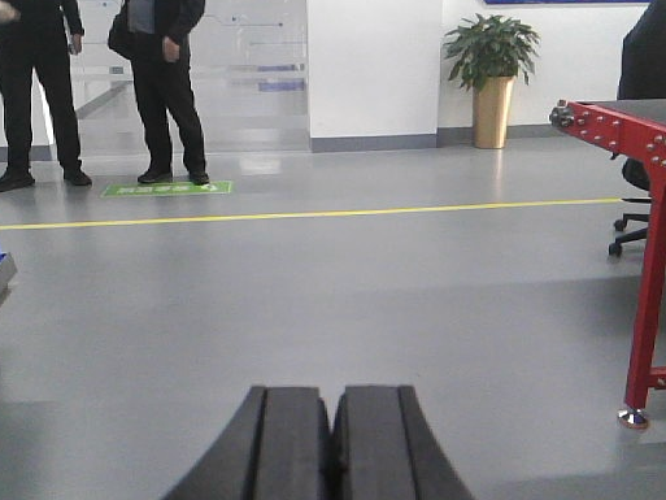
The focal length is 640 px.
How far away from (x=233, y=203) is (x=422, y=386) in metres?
1.939

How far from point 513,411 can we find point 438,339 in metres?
0.404

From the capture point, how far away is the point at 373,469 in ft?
0.301

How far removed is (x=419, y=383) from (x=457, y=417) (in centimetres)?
16.0

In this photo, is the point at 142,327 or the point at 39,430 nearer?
the point at 39,430

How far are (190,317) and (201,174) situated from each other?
178.3 cm

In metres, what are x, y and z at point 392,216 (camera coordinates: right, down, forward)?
(0.305, -0.172, 3.267)

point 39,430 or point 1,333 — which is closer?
point 39,430

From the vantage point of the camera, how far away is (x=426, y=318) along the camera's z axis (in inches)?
88.22

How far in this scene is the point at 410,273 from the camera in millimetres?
2593

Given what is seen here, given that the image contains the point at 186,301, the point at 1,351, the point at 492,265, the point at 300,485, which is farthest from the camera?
the point at 492,265

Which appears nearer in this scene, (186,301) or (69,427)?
(69,427)

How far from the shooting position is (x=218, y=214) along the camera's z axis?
3.321 meters

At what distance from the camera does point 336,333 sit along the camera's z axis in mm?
2143

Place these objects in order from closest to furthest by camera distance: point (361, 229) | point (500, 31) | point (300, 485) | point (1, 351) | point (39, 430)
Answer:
point (300, 485)
point (39, 430)
point (1, 351)
point (361, 229)
point (500, 31)

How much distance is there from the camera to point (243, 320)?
223.7 cm

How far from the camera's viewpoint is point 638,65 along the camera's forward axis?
274.4 cm

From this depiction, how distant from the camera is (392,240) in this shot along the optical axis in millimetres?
2946

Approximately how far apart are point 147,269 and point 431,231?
1312 mm

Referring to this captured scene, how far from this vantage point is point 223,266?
2.680 metres

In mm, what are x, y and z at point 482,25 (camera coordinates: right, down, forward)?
(1010, -1521, 4375)

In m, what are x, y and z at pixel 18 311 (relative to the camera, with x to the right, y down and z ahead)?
(-1.133, 0.220, 2.316)

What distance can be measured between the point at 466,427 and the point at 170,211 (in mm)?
2179
